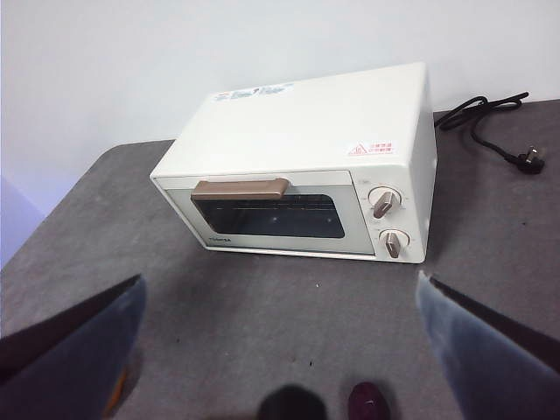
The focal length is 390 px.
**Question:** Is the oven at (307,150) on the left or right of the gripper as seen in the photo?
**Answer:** Right.

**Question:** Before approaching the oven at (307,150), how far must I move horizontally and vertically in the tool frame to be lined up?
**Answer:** Right: 0.026 metres, then down: 0.034 metres.

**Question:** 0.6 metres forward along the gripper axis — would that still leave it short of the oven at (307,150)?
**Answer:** No.

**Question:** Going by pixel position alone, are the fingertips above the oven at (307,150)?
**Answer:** No.

